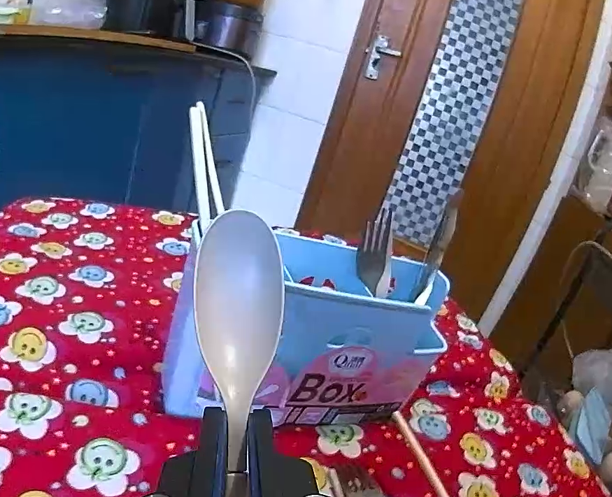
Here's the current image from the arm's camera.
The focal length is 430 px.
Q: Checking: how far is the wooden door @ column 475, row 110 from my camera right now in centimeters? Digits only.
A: 147.4
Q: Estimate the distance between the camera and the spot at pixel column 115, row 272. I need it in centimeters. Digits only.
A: 36.6
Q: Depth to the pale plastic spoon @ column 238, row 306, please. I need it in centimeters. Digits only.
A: 12.6
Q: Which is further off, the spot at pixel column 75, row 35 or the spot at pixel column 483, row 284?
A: spot at pixel column 483, row 284
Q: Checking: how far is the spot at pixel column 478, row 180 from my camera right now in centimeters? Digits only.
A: 154.5
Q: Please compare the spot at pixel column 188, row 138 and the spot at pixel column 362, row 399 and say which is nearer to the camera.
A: spot at pixel column 362, row 399
